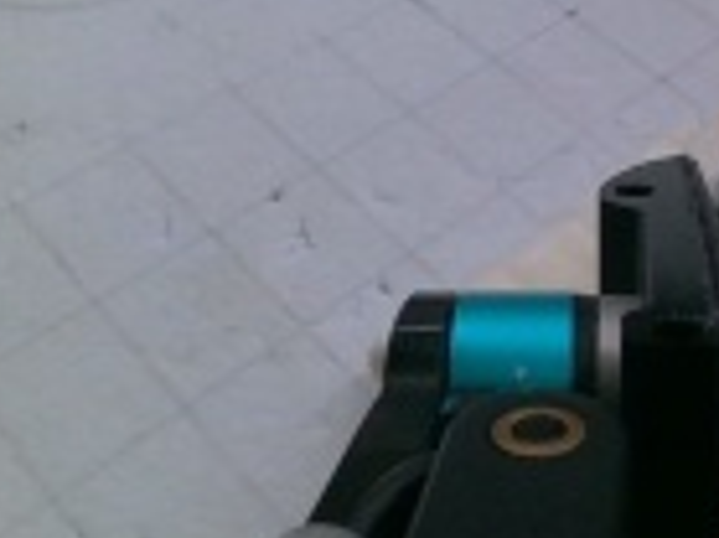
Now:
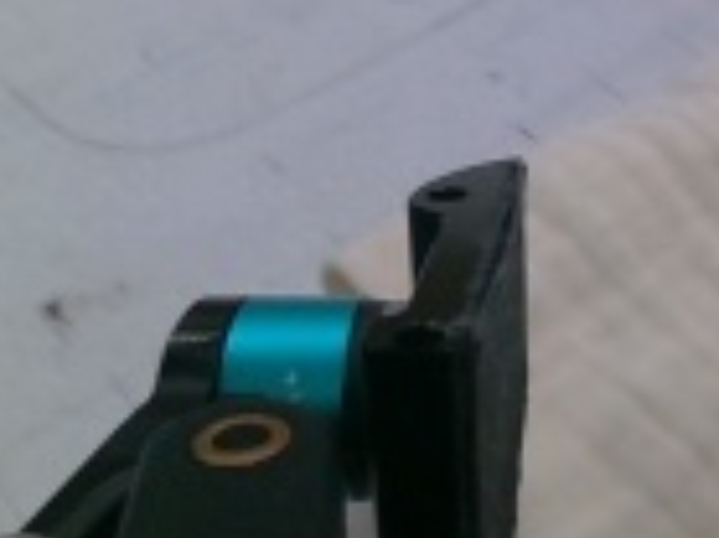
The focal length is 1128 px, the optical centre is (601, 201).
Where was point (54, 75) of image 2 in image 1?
out of view
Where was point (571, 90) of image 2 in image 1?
out of view
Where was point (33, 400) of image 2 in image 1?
out of view
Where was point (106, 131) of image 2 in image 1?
out of view
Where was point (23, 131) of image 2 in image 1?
out of view
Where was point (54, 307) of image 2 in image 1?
out of view
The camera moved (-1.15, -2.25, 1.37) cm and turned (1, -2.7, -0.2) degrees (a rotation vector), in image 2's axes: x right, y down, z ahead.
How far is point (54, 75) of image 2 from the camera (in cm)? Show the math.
Match in image 1: out of view, so can't triangulate
Depth by eye ≈ 20.3 cm
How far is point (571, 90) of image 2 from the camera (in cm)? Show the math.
Match in image 1: out of view, so can't triangulate
Depth by eye ≈ 20.9 cm
